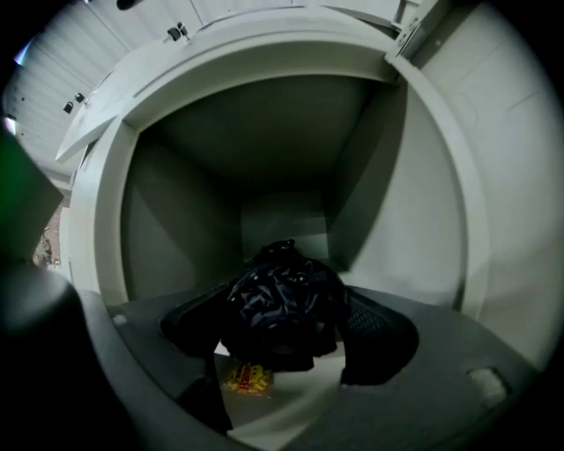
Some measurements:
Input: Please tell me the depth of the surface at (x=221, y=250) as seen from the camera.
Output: 0.313 meters
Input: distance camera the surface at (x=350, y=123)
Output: 0.149 meters
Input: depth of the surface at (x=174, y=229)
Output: 0.174 meters
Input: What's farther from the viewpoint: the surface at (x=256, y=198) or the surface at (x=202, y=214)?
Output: the surface at (x=256, y=198)
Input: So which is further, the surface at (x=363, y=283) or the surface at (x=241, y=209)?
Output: the surface at (x=241, y=209)
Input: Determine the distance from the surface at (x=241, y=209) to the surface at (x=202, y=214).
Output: 0.207 meters
